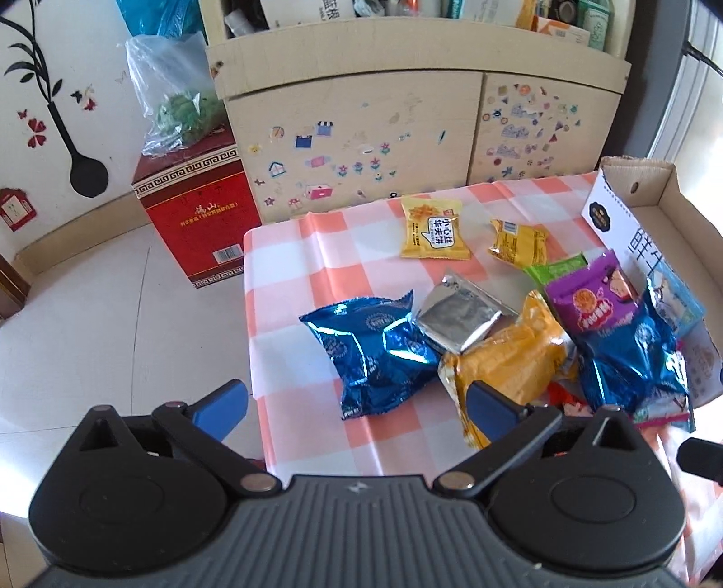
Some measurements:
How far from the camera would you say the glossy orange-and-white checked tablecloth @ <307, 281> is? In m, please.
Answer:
The glossy orange-and-white checked tablecloth @ <307, 281> sits about 0.310m away.
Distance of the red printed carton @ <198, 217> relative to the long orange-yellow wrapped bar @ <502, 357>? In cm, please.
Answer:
Roughly 53.6cm.
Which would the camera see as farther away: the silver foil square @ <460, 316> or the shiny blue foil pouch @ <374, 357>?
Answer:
It's the silver foil square.
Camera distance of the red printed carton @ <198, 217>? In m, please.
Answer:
Close to 0.534m.
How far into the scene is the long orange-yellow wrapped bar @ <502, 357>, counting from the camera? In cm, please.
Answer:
Approximately 19.2cm.
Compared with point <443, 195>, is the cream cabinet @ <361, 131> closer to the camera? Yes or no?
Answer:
Yes
